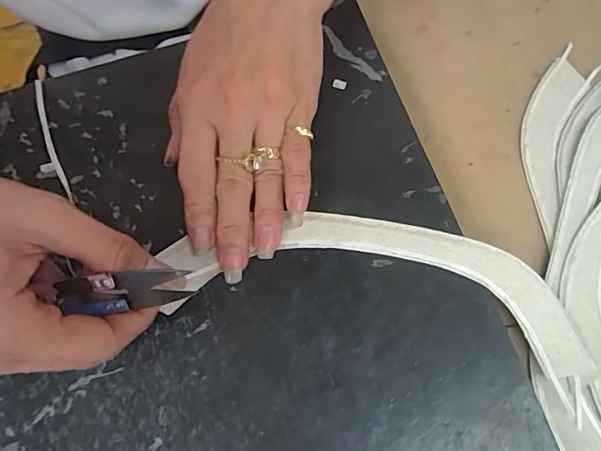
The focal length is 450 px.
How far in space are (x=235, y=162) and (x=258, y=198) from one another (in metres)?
0.021

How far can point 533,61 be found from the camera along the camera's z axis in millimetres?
278

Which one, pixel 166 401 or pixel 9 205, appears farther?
pixel 166 401

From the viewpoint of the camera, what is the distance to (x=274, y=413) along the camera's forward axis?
21.9cm

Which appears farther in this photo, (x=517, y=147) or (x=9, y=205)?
(x=517, y=147)

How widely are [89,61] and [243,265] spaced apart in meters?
0.205

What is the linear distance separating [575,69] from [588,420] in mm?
215

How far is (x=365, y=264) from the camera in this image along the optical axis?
0.767ft

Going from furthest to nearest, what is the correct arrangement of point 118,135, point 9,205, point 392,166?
point 118,135
point 392,166
point 9,205

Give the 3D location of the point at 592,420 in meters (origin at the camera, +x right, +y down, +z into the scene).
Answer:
(0.150, 0.101, 0.203)

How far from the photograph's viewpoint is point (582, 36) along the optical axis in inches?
10.72

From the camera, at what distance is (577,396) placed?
206 millimetres

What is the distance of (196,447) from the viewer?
0.220 metres

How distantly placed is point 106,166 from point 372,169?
149 mm

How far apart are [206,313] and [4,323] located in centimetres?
8.2

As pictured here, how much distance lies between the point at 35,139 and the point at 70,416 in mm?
155

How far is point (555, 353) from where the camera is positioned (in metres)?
0.209

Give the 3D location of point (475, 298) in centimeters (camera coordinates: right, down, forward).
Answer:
(9.1, 3.8, 21.8)

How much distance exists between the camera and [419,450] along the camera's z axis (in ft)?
0.657

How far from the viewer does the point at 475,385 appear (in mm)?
205

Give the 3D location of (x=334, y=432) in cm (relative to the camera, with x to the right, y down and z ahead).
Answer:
(1.8, 9.9, 21.1)

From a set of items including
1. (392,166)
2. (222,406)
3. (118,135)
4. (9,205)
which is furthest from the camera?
(118,135)

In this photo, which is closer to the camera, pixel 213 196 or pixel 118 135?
pixel 213 196
